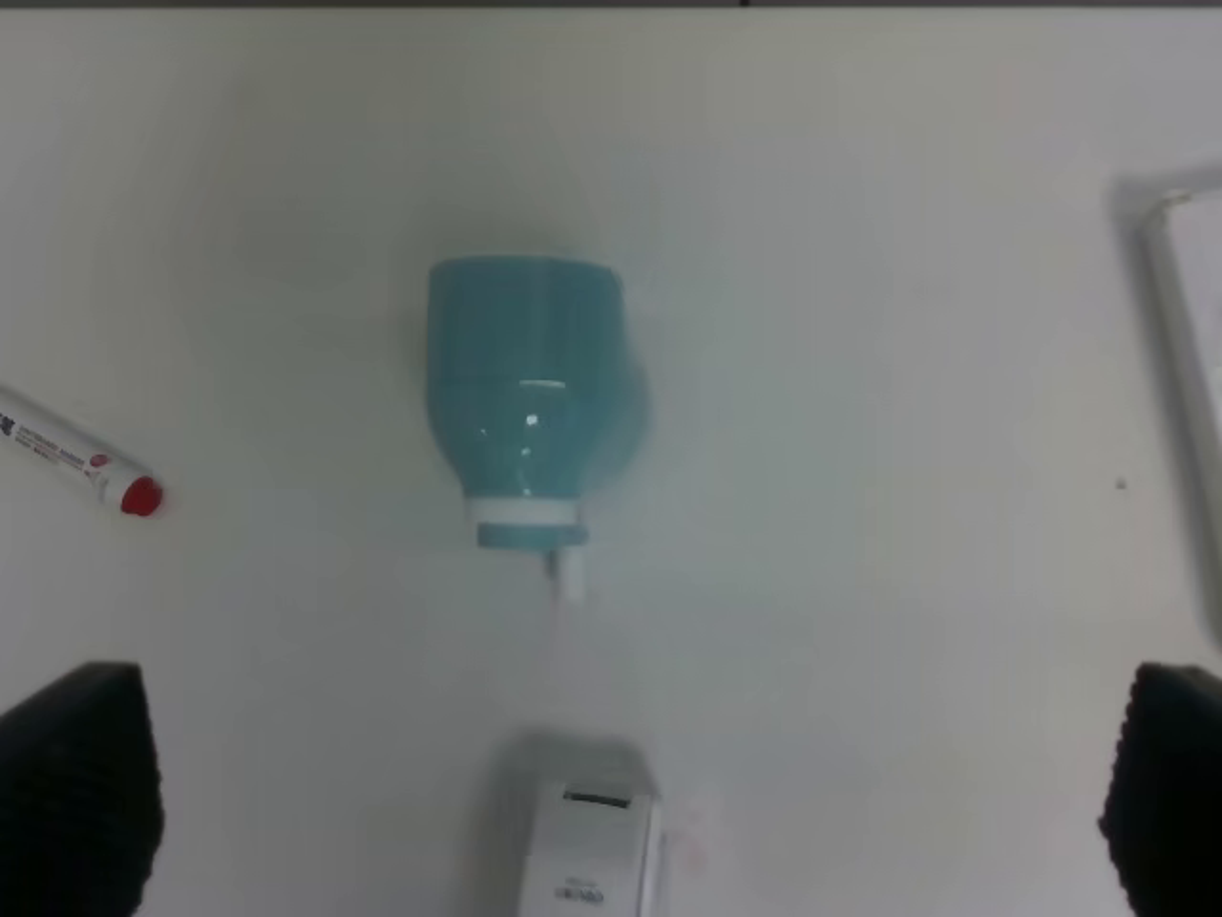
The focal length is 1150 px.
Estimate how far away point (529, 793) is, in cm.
41.4
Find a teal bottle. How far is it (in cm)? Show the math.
Pixel: (529, 392)
Opposite edges: (535, 256), (535, 551)
Apparent size = 551 - 256 = 295 px
Physical size: about 8.8 cm
Depth = focal length * physical size / apparent size = 1150 * 8.8 / 295 = 34.3 cm
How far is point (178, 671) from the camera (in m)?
0.439
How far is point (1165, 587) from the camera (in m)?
0.382
